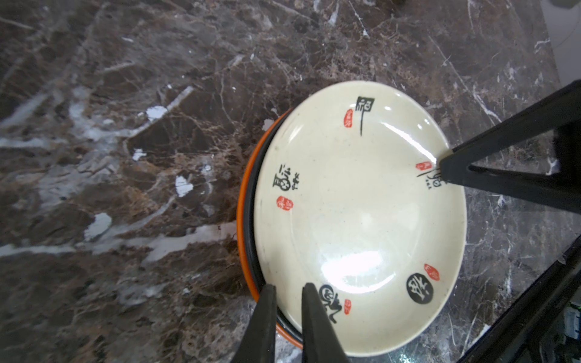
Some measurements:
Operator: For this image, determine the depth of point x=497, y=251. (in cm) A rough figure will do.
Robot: ~23 centimetres.
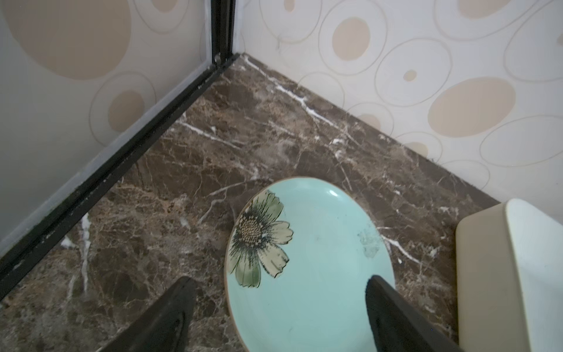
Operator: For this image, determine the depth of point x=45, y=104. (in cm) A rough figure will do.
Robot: ~18 centimetres.
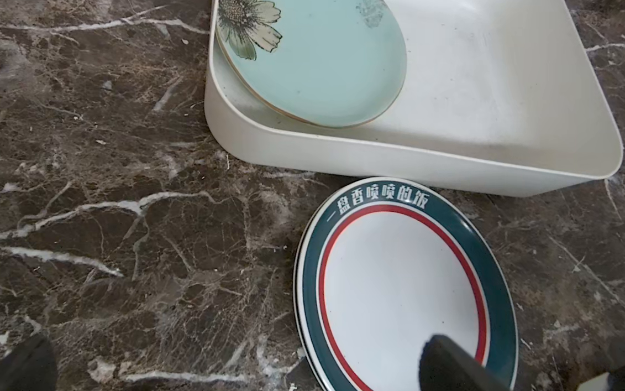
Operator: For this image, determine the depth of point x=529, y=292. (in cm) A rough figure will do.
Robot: ~39 centimetres.
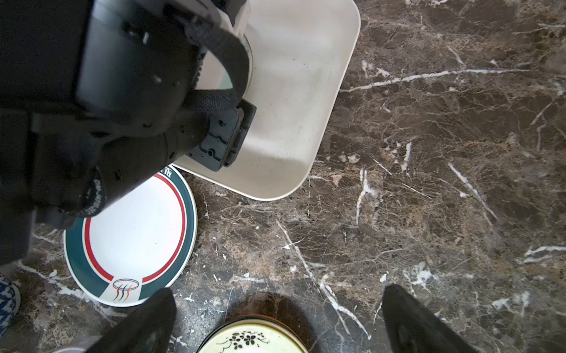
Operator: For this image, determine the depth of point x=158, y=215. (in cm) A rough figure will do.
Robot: ~29 centimetres.
